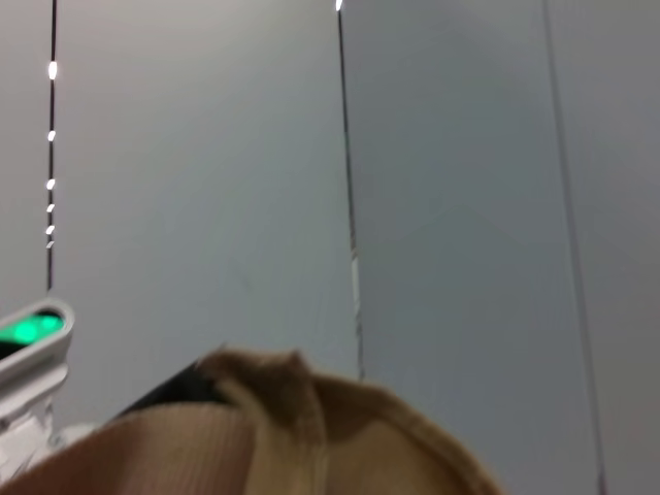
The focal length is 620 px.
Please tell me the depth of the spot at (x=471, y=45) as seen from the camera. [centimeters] 69.6 centimeters
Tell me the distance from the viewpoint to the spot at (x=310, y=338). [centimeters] 86.7 centimeters
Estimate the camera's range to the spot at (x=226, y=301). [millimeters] 823 millimeters
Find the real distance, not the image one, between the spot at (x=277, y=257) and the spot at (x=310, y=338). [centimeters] 12.2 centimeters
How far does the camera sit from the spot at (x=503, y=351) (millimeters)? 649 millimeters
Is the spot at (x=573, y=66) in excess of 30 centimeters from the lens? yes
